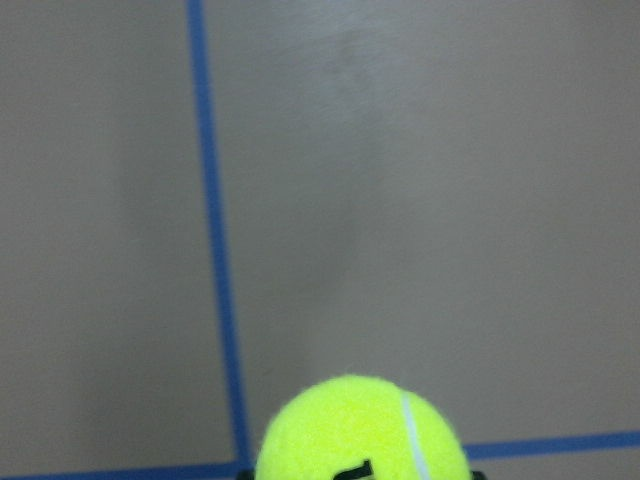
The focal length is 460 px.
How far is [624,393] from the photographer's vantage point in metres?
0.267

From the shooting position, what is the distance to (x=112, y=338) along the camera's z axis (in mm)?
260

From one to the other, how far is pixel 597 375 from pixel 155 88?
1.001 ft

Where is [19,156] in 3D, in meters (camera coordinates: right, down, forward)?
(-0.172, -0.047, 0.262)

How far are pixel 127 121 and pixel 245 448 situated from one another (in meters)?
0.198

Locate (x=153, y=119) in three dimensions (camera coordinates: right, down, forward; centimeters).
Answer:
(-9.6, -6.9, 26.6)

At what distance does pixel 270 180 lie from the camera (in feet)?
0.875

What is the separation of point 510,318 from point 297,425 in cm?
18.2

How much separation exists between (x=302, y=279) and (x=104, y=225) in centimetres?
11.7

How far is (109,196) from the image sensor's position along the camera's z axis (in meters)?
0.263

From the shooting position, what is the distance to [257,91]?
26.9cm

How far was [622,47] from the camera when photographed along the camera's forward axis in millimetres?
276

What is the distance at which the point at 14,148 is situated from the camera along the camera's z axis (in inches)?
10.33

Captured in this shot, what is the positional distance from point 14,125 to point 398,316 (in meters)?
0.246

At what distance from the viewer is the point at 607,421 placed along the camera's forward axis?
26.6 centimetres

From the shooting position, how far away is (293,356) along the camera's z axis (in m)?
0.263

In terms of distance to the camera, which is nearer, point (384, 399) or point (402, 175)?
point (384, 399)

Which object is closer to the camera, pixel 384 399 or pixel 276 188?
pixel 384 399

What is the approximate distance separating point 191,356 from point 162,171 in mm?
107

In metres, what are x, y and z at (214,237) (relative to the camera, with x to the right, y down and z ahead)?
(-0.061, 0.000, 0.265)
